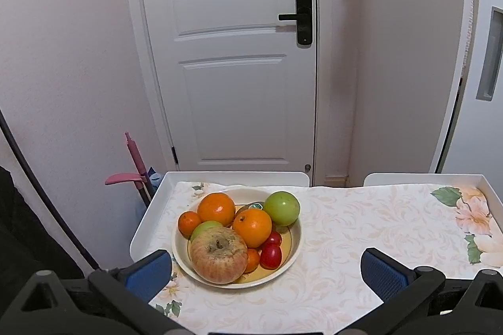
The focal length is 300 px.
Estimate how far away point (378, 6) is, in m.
0.809
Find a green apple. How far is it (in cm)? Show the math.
Pixel: (281, 208)
Edge pixels: (273, 193), (293, 223)
Apparent span = √((293 − 273)² + (223 − 193)²) = 36 px
True span ≈ 5.4 cm
Depth = focal length × true span / apparent span = 300 × 5.4 / 36 = 45.0 cm
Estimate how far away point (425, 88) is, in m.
0.583
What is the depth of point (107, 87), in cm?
100.0
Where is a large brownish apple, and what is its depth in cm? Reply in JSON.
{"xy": [219, 255], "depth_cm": 33.4}
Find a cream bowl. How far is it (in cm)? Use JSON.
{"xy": [292, 251], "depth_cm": 41.9}
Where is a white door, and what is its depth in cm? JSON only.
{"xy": [230, 50], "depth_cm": 120.4}
